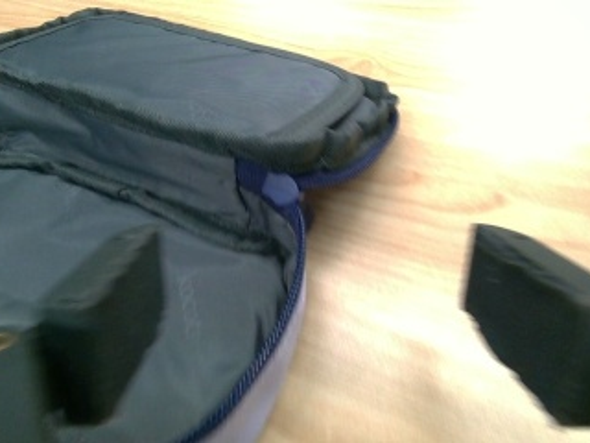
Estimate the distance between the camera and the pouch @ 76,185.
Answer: 18.6 centimetres
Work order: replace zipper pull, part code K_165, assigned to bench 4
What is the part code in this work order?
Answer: The part code is K_165.
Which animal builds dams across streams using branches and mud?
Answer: The beaver
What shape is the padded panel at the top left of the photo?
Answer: Flat, with rounded corners
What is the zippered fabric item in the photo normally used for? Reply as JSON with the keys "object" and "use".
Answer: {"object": "zippered fabric case", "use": "holding and carrying small items"}
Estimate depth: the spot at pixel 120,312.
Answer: 7.1 centimetres
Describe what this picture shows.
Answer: An open fabric case with a dark grey lining and a blue zipper lies on a light wooden surface, with two blurry dark gripper fingers at the sides of the view.
